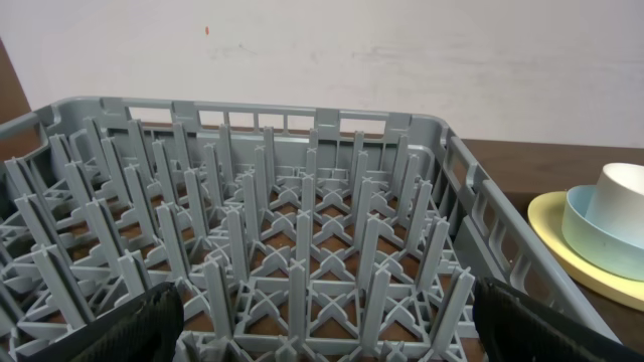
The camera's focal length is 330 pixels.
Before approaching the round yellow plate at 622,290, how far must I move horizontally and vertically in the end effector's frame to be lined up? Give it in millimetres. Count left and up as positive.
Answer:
[-270, -145]
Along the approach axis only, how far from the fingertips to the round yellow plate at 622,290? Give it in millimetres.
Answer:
150
